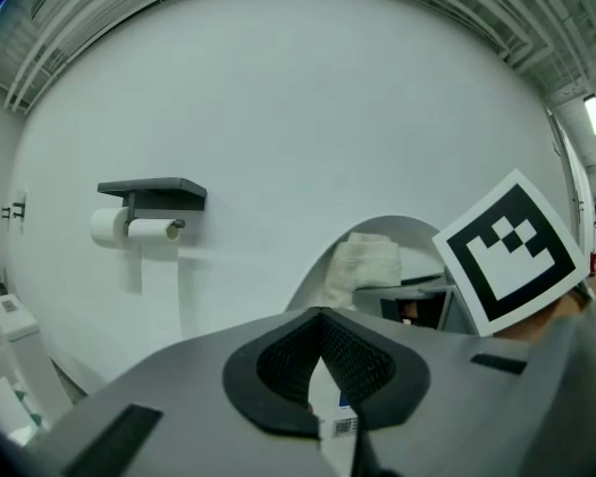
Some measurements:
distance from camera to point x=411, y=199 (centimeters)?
around 34.8 cm

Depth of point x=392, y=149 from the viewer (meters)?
around 0.349 m

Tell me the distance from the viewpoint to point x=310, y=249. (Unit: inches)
around 14.0 in

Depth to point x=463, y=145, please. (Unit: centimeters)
around 34.2 cm

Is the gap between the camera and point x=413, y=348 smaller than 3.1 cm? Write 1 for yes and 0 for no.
0

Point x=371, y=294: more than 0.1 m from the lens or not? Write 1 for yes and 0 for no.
1

